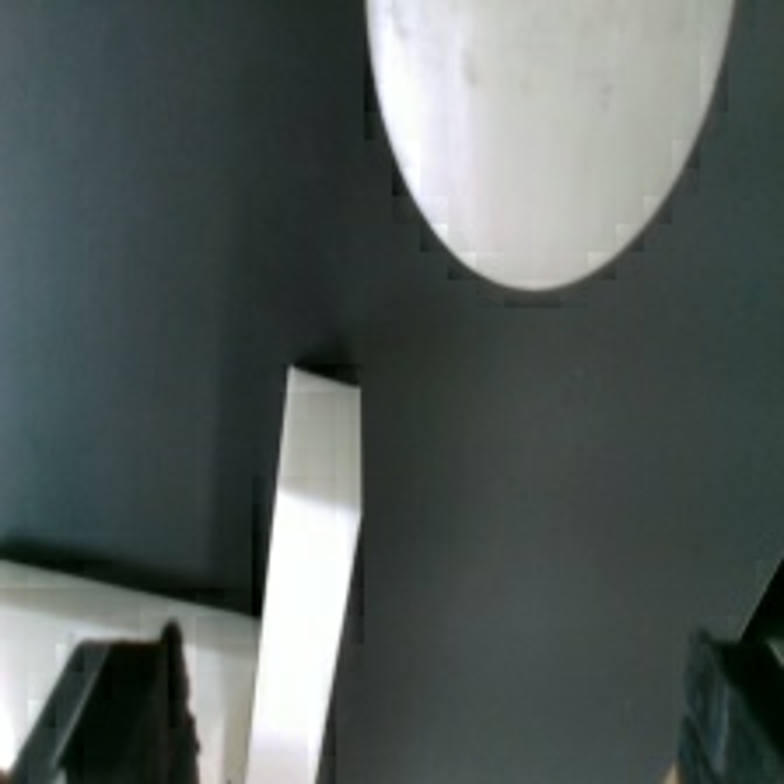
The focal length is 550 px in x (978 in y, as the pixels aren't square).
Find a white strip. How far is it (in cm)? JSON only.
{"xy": [316, 579], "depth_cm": 14.0}
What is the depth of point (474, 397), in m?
0.16
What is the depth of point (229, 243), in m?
0.14
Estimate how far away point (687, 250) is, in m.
0.15
